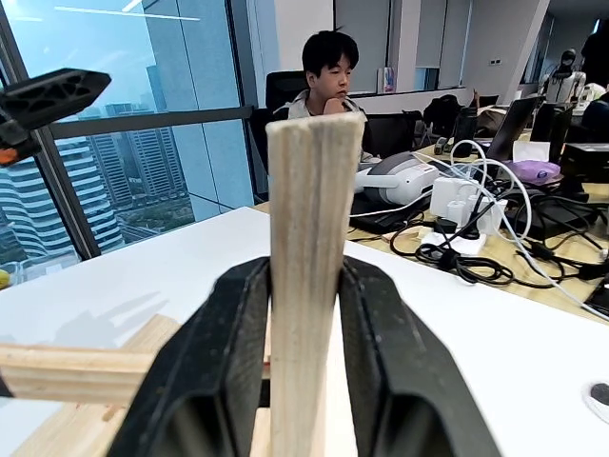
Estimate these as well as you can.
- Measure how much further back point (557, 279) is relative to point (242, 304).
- 35.0 centimeters
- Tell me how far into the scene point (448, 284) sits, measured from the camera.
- 41.5 centimeters
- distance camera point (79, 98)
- 23.3 centimeters
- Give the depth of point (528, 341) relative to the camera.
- 31.7 centimeters
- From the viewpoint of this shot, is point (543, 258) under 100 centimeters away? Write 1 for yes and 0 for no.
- 1
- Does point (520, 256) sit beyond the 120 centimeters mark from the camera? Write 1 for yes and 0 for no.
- 0
